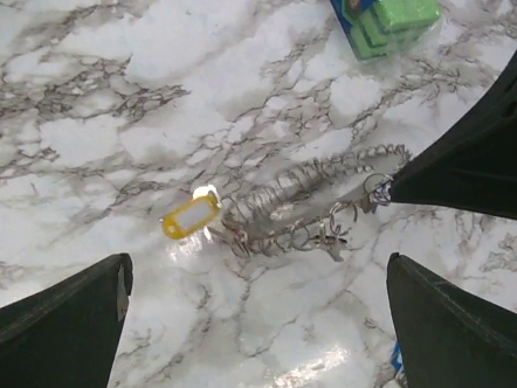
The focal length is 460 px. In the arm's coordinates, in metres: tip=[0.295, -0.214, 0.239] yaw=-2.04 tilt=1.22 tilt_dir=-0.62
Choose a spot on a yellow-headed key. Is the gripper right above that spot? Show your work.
Yellow-headed key: at (194, 214)
Going straight down, the gripper lands at: (160, 317)
Error right in the picture ≈ 0.021 m
Error up in the picture ≈ 0.082 m
Picture right, in the arm's axes = (cos(yaw), sin(yaw)) = (cos(-2.04), sin(-2.04)) = (-0.452, -0.892)
Picture up, in the arm's axes = (-sin(yaw), cos(yaw)) = (0.892, -0.452)
Move = error right × picture right + error up × picture up = 0.021 × (-0.452, -0.892) + 0.082 × (0.892, -0.452) = (0.064, -0.056) m
New position = tip + move = (0.295, -0.214) + (0.064, -0.056) = (0.359, -0.270) m
Length of the move = √(0.064² + (-0.056)²) = 0.085 m
Lined up (within 0.02 m)? 0.085 ≥ 0.02, so no
